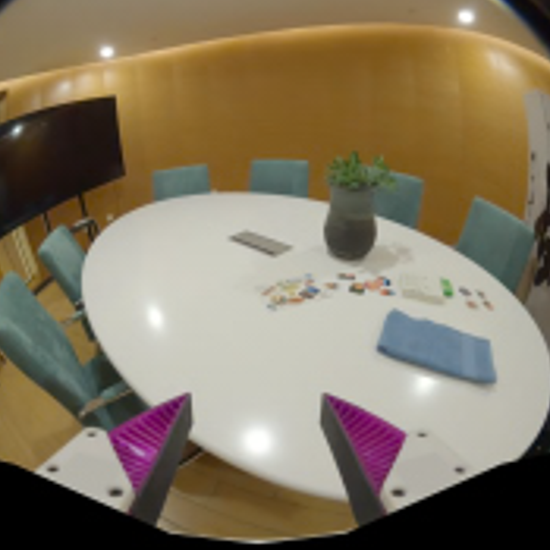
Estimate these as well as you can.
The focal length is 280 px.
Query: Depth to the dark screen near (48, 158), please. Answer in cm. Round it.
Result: 173 cm
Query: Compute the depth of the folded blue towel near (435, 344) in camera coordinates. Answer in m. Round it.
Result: 0.60 m
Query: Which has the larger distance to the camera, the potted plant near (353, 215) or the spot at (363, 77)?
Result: the spot at (363, 77)
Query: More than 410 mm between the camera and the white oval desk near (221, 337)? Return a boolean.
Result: true
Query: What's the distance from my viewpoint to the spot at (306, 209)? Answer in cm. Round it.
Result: 164 cm
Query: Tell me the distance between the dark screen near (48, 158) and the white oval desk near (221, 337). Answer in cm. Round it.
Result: 260 cm
